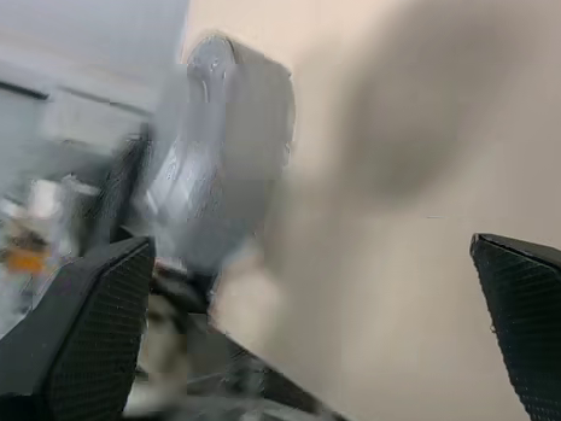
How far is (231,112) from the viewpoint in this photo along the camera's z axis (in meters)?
0.144

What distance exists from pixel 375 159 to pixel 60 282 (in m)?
0.188

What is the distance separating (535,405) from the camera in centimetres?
8.1

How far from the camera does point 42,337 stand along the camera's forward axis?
61mm

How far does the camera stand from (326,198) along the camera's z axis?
0.881ft

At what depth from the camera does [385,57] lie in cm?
24.3

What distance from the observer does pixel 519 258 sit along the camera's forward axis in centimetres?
8.6

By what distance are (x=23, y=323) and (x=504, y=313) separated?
0.268ft

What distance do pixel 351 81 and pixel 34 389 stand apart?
240mm

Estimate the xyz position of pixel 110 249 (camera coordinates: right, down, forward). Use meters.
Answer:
(-0.033, 0.007, 0.090)

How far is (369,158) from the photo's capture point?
24.2cm

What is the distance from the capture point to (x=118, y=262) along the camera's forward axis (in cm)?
8.0

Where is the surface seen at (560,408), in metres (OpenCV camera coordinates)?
(0.042, 0.030, 0.074)

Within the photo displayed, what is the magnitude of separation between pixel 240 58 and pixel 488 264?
0.097m

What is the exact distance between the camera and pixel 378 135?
0.783ft

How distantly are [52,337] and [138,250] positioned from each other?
0.032m

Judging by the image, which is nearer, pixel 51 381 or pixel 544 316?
pixel 51 381

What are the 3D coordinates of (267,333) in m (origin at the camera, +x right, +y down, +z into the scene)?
(-0.009, 0.079, 0.307)
